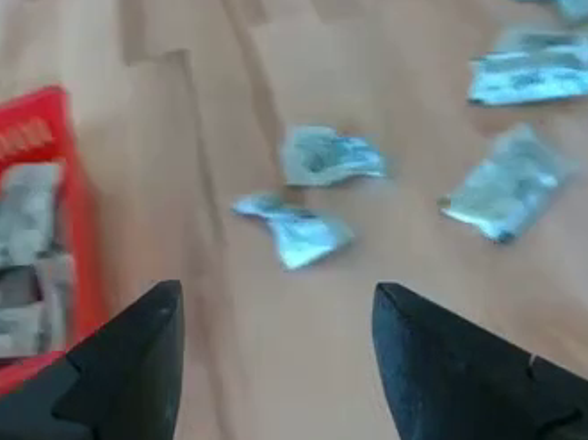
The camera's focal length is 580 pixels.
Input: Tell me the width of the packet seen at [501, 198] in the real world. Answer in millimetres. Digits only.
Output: 32
